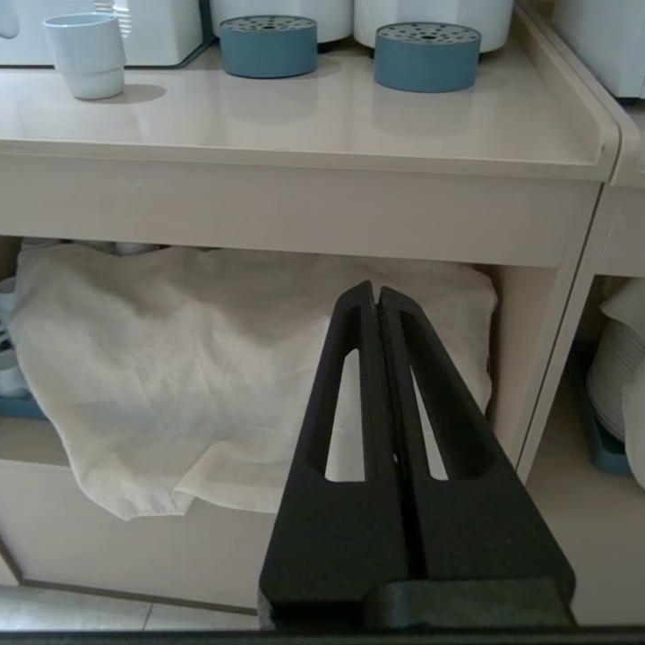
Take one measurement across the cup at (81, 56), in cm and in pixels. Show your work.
Real size ~ 7.2 cm
Edges: (55, 62), (123, 48)
Apparent size = sqrt((123 - 55)**2 + (62 - 48)**2) = 69 px
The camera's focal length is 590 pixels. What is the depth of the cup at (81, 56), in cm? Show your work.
Depth = focal length * real size / apparent size = 590 * 7.2 / 69 = 61.6 cm
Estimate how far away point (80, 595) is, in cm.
111.2
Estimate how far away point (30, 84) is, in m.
0.692
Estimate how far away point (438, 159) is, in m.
0.501
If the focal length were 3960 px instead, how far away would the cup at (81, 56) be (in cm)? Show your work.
Depth = focal length * real size / apparent size = 3960 * 7.2 / 69 = 413.2 cm
